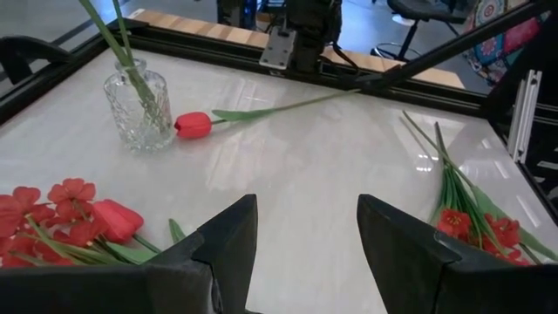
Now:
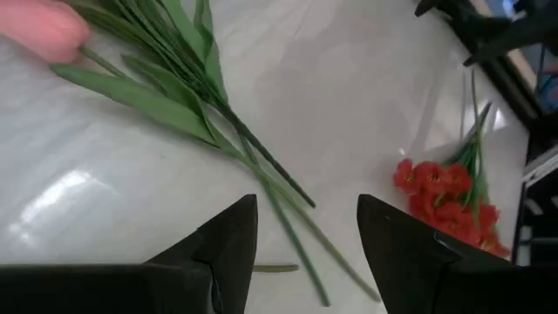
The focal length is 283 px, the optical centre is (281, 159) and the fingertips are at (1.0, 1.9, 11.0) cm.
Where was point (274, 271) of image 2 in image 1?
out of view
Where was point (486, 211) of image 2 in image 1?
[502, 226]
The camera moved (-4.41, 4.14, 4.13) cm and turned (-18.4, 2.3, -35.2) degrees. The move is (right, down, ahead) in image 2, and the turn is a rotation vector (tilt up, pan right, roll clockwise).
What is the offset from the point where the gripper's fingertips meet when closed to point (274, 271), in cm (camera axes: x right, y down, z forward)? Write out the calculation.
Match in image 1: out of view, so can't triangulate
Estimated depth ≈ 20.8 cm
Right of the camera = (x − centre x) × depth ÷ focal length = (274 − 281) × 20.8 ÷ 283 = -0.5 cm
Down from the camera = (y − centre y) × depth ÷ focal length = (271 − 159) × 20.8 ÷ 283 = 8.2 cm
Offset = (right, down, depth) − fingertips = (-0.5, 8.2, 20.8) − (1.0, 1.9, 11.0) = (-1.5, 6.3, 9.8) cm
Between the fingers? no
